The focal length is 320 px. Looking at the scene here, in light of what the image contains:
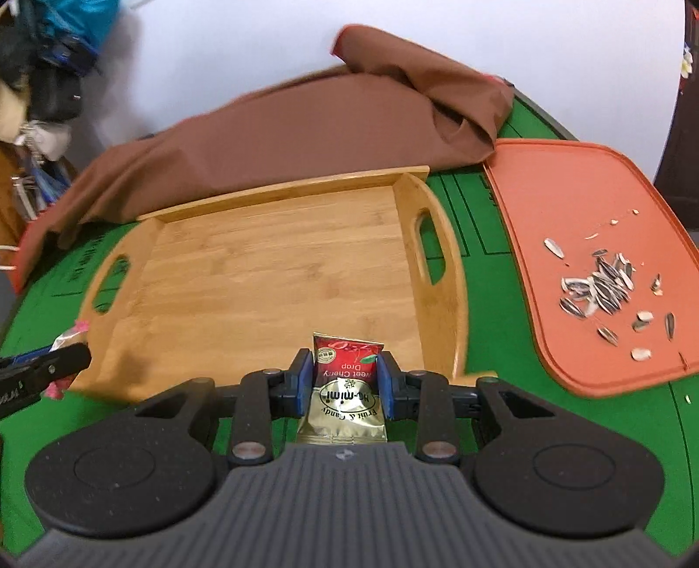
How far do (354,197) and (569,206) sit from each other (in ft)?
0.807

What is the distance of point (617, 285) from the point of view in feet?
0.700

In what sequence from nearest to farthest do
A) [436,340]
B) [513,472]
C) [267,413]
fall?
[513,472], [267,413], [436,340]

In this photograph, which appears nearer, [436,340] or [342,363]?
[342,363]

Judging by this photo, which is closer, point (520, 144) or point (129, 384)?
point (129, 384)

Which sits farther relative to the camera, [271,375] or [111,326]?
[111,326]

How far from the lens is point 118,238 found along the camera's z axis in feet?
1.340

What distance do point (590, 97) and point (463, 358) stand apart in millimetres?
1024

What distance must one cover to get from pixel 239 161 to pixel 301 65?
52.8 cm

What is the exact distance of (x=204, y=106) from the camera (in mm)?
800

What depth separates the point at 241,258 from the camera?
308mm

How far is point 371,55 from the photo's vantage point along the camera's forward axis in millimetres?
460

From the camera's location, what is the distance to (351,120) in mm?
394

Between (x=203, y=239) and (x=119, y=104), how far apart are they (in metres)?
0.878

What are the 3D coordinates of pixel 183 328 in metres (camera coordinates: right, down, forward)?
(-0.143, 0.045, 0.261)

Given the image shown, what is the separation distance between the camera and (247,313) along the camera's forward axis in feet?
0.862

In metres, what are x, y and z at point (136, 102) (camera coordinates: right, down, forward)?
(-0.661, -0.556, 0.761)

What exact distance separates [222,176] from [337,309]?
25.1 centimetres

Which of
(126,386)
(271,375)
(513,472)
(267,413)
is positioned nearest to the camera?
(513,472)

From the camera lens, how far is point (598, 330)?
19.8cm

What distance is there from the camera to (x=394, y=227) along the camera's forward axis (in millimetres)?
304

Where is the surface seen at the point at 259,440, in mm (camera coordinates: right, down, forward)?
(-18, 34, 61)

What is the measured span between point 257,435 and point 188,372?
0.205 metres
